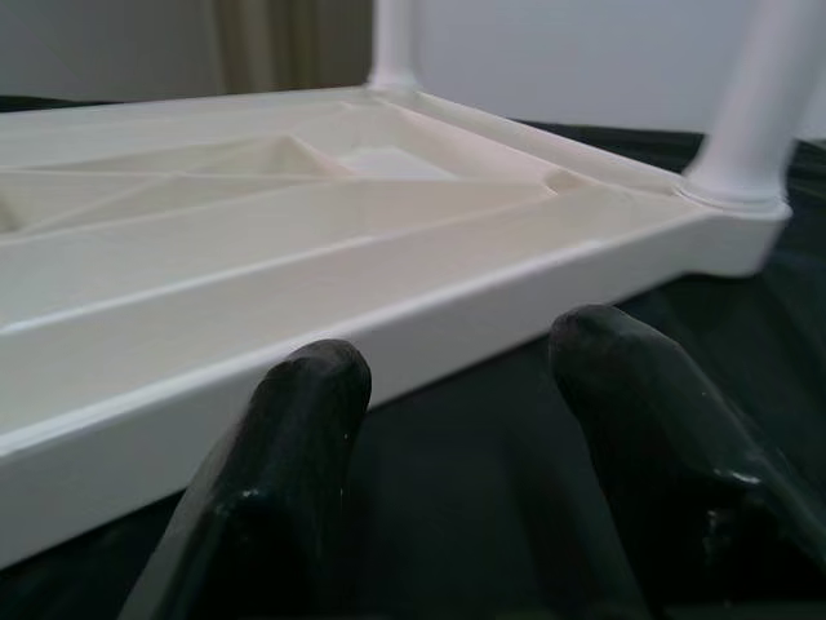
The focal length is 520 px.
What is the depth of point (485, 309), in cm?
16.4
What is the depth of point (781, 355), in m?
0.196
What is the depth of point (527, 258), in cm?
17.3
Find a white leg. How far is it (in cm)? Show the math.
Position in the image: (394, 29)
Edge pixels: (373, 45), (414, 45)
Size in pixels = 414 − 373 = 41 px
Real size ≈ 3.3 cm
Distance = focal length × real size / size in pixels = 520 × 3.3 / 41 = 41.9 cm
